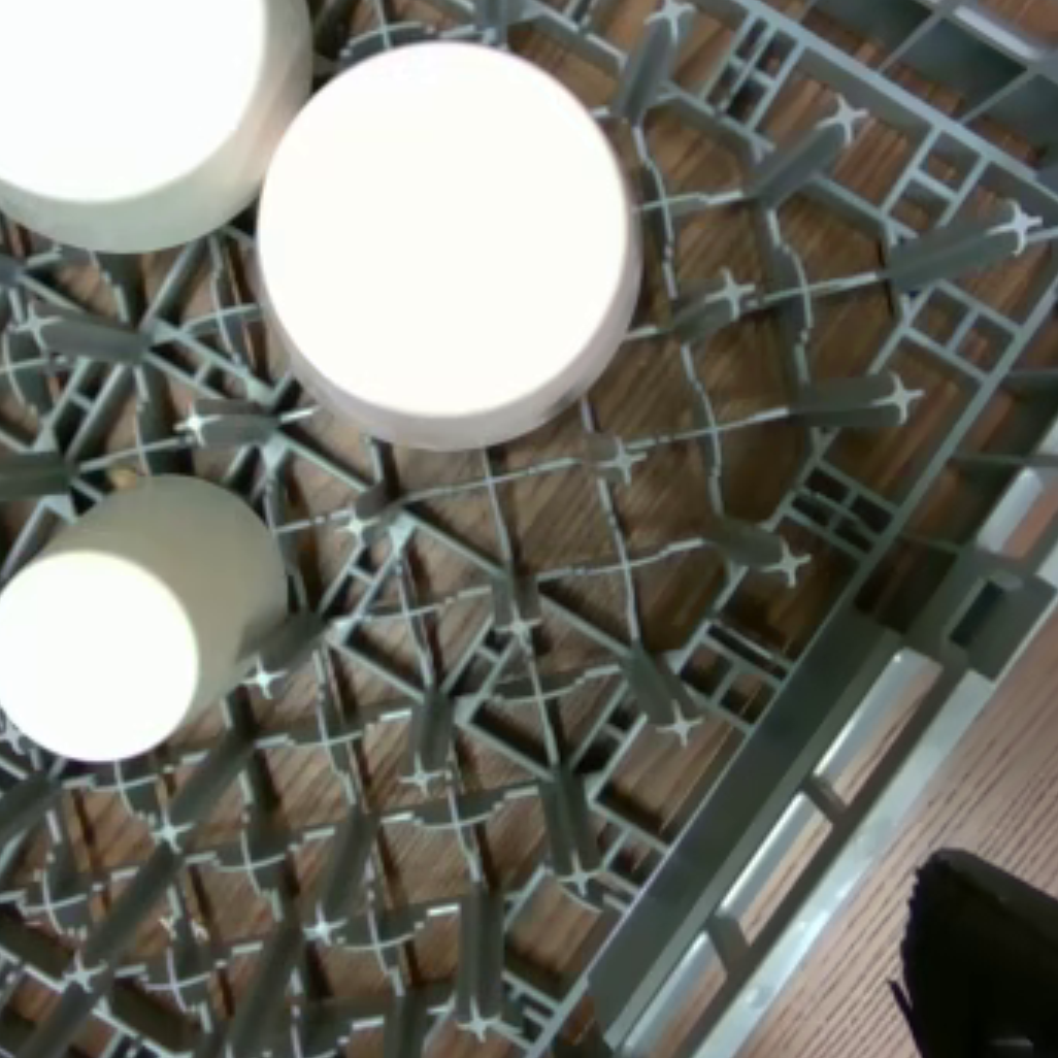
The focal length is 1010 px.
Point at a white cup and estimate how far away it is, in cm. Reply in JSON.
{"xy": [134, 614], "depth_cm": 25.7}
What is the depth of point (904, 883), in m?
0.37
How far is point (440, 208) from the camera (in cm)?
25.9
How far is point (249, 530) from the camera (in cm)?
32.4
